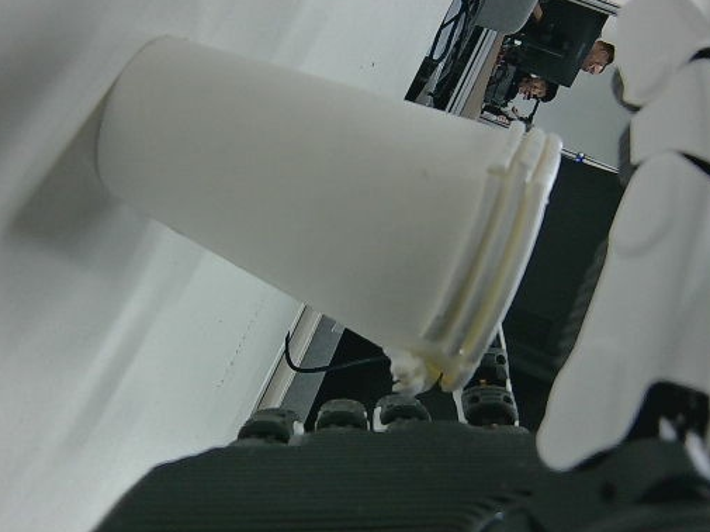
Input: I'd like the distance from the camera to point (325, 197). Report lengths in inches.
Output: Point (325, 197) is at a depth of 6 inches.
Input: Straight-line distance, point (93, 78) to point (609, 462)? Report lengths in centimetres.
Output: Point (93, 78) and point (609, 462) sit about 15 centimetres from each other.
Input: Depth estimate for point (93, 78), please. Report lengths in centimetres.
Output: Point (93, 78) is at a depth of 17 centimetres.
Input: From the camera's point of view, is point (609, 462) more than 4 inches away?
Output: No
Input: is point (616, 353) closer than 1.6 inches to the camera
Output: No
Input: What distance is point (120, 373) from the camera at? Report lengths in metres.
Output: From the viewpoint of this photo, point (120, 373) is 0.26 metres away.
